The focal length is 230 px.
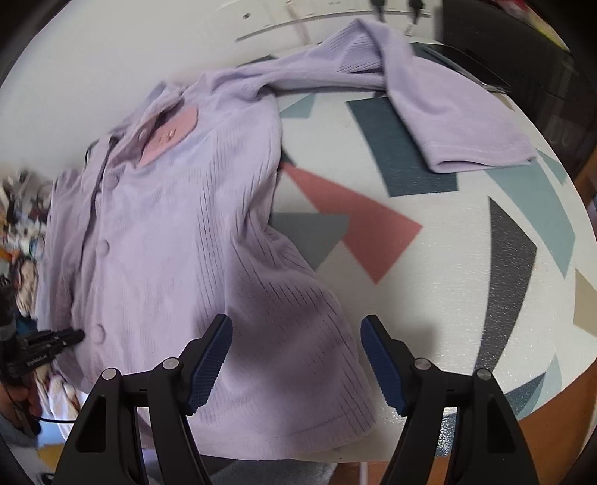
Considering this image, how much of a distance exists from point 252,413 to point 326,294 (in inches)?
3.61

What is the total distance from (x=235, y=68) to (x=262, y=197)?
0.265m

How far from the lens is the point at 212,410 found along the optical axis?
12.6 centimetres

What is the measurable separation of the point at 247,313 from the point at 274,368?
3.7 centimetres

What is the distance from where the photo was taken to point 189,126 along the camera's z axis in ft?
0.832

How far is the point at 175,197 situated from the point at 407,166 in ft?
0.719

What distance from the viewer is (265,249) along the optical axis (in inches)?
5.88

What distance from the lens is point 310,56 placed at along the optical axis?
0.242 metres

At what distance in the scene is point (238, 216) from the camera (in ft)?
0.510

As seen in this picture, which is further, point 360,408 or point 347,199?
point 347,199

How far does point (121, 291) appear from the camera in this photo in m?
0.196

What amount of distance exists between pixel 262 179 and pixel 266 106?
0.120 m

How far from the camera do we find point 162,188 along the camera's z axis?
0.222 m

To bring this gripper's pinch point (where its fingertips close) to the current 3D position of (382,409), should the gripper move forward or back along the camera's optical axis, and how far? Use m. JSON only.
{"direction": "back", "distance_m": 0.023}

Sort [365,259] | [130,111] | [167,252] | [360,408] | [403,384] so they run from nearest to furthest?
[403,384] → [360,408] → [365,259] → [167,252] → [130,111]

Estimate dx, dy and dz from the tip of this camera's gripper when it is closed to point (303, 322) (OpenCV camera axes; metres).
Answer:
(0.003, 0.004, 0.001)

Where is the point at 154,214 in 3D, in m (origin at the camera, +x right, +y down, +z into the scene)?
(-0.155, -0.042, 0.214)

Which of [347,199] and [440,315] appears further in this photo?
[347,199]

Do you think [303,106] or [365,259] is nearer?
[365,259]

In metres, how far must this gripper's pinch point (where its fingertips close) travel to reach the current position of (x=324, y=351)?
0.026

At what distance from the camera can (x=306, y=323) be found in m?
0.130

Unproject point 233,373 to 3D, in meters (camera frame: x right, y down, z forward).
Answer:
(-0.040, 0.076, 0.127)

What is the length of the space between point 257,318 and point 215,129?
0.681 ft

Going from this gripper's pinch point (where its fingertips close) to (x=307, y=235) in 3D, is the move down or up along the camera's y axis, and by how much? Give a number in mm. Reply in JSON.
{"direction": "up", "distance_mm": 49}

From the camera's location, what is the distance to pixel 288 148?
0.195 m

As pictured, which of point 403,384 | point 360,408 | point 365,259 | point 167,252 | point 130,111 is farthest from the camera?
point 130,111

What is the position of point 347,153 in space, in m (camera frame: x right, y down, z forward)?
(0.042, -0.082, 0.174)
